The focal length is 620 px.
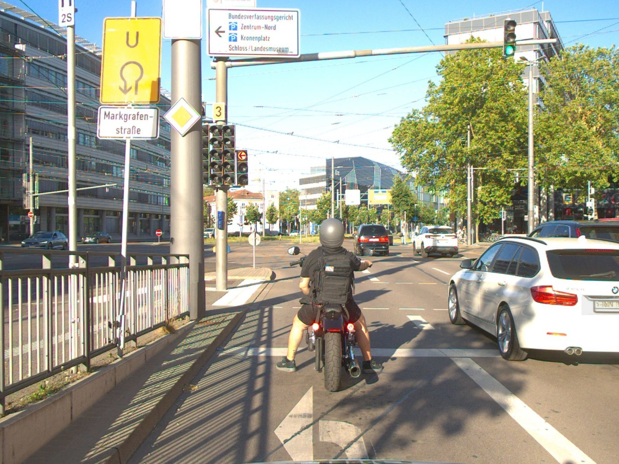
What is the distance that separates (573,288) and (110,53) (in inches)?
206

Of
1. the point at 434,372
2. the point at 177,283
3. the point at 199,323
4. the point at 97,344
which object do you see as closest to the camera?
the point at 97,344

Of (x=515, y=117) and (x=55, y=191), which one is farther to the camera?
(x=55, y=191)

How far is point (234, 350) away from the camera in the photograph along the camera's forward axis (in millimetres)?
7875

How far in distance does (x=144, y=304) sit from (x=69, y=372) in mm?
2454

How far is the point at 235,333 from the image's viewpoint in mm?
9166

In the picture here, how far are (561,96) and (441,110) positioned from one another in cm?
1529

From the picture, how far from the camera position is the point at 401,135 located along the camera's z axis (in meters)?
66.6

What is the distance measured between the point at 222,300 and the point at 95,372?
23.3 ft

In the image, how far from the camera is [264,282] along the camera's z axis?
1717 centimetres

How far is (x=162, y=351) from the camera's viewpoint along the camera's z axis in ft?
22.8

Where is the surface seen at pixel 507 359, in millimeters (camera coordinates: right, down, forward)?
(2373, 1456, 7430)

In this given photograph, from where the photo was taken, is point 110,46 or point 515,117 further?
point 515,117

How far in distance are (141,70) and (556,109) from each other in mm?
64742

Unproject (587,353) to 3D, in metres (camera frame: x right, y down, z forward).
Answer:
(2.81, 1.17, 6.23)

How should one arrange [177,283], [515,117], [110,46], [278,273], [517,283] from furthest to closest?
[515,117]
[278,273]
[177,283]
[517,283]
[110,46]

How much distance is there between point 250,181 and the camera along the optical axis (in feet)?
48.9

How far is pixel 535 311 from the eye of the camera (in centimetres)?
670

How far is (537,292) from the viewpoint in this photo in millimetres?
6807

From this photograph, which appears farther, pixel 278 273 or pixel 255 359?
pixel 278 273

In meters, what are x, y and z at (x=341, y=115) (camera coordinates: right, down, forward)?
(1.40, -4.89, 27.35)

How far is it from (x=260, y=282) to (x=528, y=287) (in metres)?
10.8

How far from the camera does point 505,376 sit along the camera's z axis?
6.60 metres
